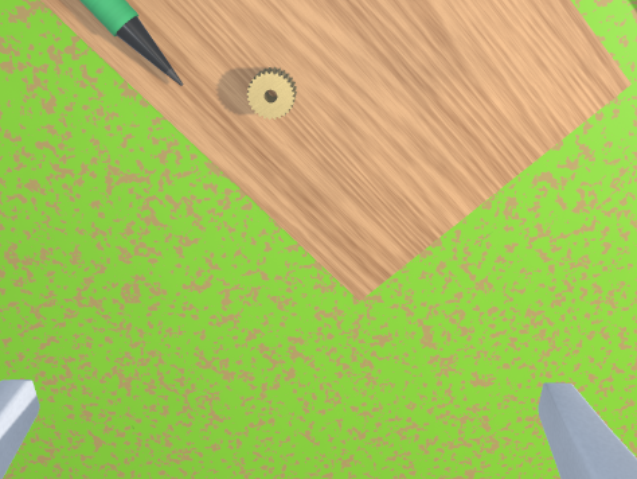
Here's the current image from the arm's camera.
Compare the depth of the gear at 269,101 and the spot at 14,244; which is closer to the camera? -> The gear at 269,101
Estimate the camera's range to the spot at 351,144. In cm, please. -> Roughly 35.9 cm
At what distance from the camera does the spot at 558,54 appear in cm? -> Roughly 33.1 cm
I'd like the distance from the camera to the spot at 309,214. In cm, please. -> Roughly 37.9 cm
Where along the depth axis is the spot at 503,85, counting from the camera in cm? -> Roughly 34.0 cm
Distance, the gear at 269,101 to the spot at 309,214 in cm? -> Roughly 7.9 cm
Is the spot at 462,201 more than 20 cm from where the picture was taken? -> Yes
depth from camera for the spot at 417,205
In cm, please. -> Roughly 37.4 cm
